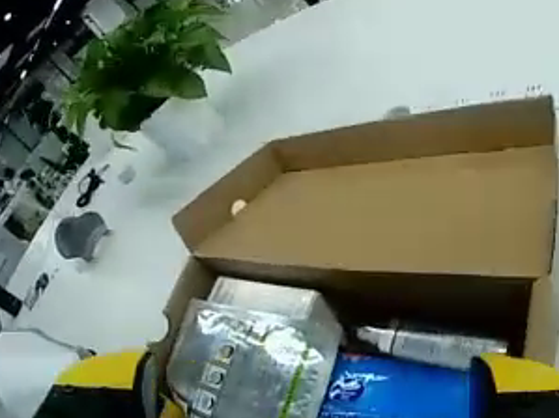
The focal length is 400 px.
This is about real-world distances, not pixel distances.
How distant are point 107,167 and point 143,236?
0.714 m

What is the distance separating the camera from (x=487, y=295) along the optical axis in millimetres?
190

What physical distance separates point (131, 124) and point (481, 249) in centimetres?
64.7

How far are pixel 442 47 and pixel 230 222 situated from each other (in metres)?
0.388

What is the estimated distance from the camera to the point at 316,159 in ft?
1.354

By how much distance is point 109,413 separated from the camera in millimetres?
76

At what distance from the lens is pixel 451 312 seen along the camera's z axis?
8.79 inches

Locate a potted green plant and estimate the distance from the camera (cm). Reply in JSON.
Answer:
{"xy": [144, 68], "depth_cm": 64.5}

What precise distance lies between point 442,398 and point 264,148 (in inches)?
12.69

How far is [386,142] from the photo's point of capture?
0.351 metres

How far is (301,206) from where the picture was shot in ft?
1.168

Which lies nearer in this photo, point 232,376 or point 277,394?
point 277,394

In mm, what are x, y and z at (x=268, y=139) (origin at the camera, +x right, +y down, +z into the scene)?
(-18, -115, 639)

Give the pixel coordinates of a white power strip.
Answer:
[550, 88]

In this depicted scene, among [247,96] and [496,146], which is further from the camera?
[247,96]

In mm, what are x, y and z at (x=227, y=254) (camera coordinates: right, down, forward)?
(-44, 39, 332)

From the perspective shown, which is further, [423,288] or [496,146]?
[496,146]

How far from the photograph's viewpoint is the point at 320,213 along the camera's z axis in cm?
32.6

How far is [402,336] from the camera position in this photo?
24.9 cm
